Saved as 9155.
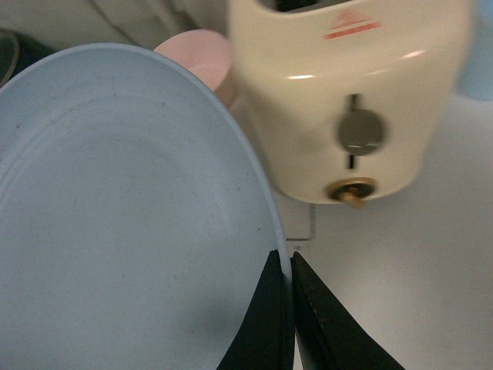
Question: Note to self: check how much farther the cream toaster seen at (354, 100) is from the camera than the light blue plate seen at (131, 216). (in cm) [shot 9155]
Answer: 2.1 cm

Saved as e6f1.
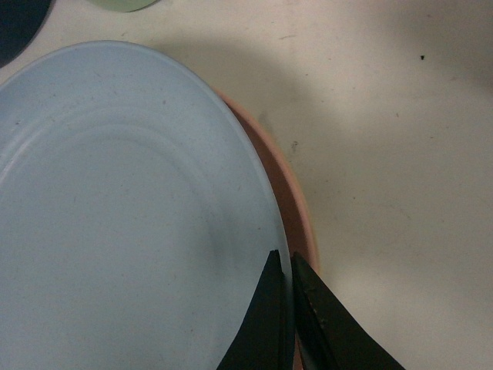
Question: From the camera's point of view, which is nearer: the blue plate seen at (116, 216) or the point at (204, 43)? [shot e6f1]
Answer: the blue plate seen at (116, 216)

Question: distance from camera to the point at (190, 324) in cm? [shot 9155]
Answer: 12.2 cm

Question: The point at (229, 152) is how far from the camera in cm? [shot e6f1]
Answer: 11.9 cm

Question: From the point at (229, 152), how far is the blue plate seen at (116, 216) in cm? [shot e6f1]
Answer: 6.8 cm

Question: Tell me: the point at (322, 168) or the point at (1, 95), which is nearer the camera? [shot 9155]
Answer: the point at (1, 95)

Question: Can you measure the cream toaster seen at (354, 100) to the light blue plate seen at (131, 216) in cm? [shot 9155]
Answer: 12.6 cm

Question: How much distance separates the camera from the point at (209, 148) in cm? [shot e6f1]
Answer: 12.7 cm

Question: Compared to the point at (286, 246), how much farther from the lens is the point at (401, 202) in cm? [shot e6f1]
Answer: 5.5 cm

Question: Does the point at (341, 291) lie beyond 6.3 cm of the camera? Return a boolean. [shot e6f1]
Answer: true

